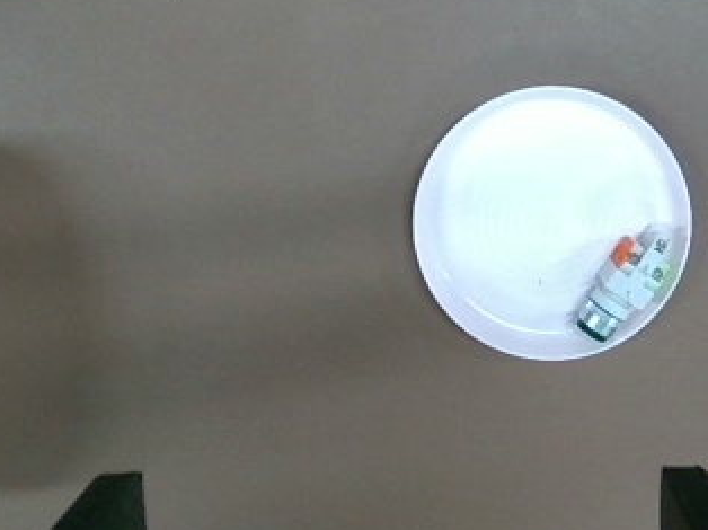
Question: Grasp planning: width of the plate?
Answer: About 18.3cm.

